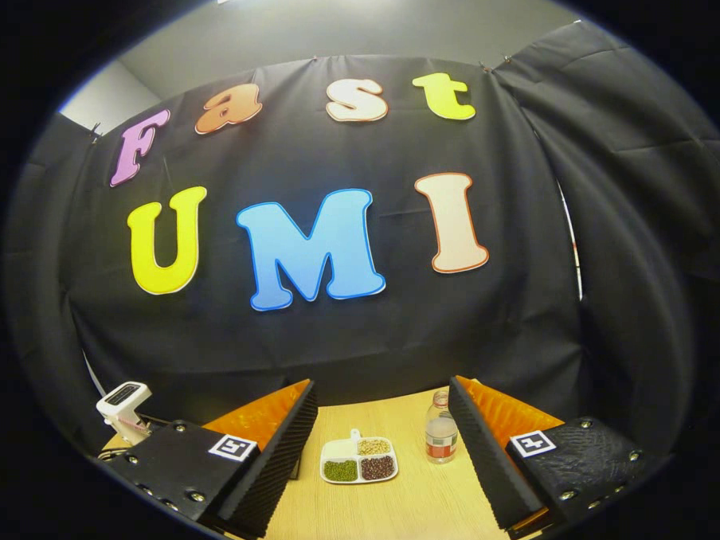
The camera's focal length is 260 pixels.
Operator: camera to point (335, 312) distance pls
[millimetres] Reply in plain English.
Robot: The image puts point (335, 312) at a depth of 602 mm.
Operator: Report the depth value at point (291, 191). [millimetres] Reply in plain English.
Robot: In this image, the depth of point (291, 191) is roughly 584 mm.
Operator: Tell me the distance from the viewpoint to point (378, 388). [millimetres] Reply in plain English.
Robot: Point (378, 388) sits 619 mm from the camera.
Operator: please estimate depth for point (358, 198)
[millimetres] Reply in plain English.
Robot: The distance from the camera to point (358, 198) is 597 mm.
Operator: Compute the depth of point (222, 402) in camera coordinates. [millimetres] Reply in plain English.
Robot: Point (222, 402) appears at a camera distance of 579 mm.
Operator: Compute the depth of point (258, 380) in camera coordinates. [millimetres] Reply in plain English.
Robot: Point (258, 380) is at a depth of 584 mm.
Operator: what depth is point (539, 393) at
[millimetres] Reply in plain English.
Robot: Measured from the camera, point (539, 393) is 580 mm away.
